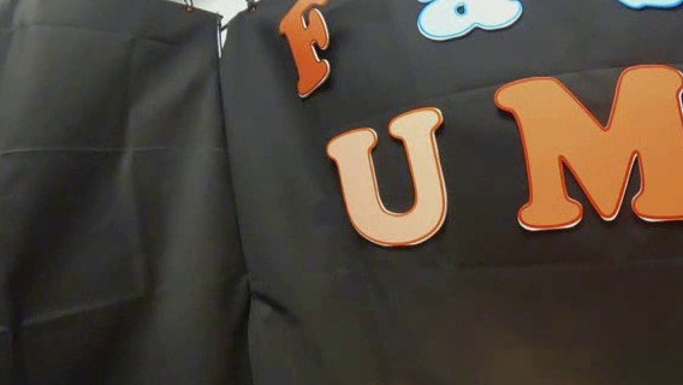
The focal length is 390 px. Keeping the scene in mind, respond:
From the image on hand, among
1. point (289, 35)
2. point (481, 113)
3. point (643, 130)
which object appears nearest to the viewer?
point (643, 130)

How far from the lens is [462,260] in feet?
2.496

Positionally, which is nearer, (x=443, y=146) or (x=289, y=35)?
(x=443, y=146)

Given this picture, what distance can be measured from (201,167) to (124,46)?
525 millimetres

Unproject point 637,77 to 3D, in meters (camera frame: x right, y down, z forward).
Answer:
(0.552, -0.295, 0.554)

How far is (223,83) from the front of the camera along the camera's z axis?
1.175 metres

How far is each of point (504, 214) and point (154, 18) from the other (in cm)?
124.3

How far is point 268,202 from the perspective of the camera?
1058 millimetres

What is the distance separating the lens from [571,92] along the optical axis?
63.4 centimetres

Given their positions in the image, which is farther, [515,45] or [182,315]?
[182,315]

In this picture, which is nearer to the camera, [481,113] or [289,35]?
[481,113]

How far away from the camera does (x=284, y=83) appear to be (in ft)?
3.443

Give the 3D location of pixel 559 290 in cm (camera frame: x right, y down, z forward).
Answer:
(43.4, 20.1, 65.1)

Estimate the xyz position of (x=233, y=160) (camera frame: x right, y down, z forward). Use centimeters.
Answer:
(-32.1, -11.8, 112.9)

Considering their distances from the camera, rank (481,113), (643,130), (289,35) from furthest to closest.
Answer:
(289,35), (481,113), (643,130)

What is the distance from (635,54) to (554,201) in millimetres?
401

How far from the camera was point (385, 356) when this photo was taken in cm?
85.0

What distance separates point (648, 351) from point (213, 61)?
151.1cm

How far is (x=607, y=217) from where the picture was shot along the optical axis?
59.6 cm

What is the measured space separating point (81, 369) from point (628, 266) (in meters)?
1.236

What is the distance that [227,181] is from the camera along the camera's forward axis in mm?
1130

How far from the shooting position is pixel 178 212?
3.249 ft

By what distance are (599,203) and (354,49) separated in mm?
692
